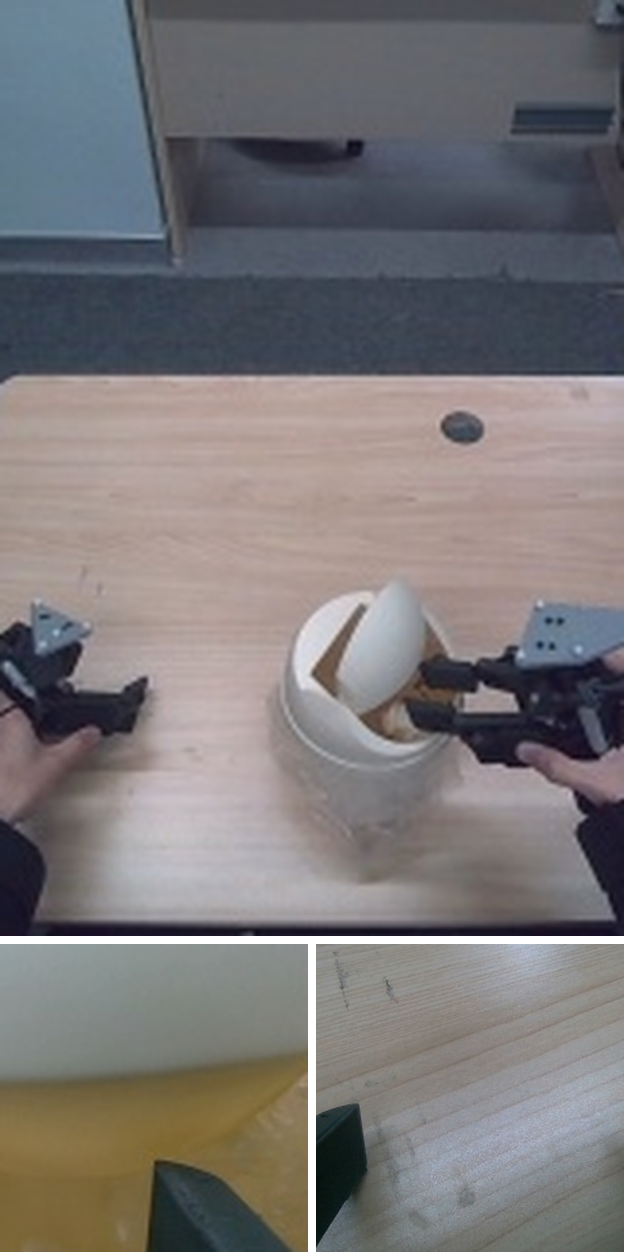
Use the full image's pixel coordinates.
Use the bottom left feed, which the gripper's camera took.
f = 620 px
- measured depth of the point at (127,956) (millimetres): 95
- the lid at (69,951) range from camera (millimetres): 94
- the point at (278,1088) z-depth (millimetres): 115
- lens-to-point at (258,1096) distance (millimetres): 111
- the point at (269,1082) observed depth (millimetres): 113
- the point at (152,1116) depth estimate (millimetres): 96
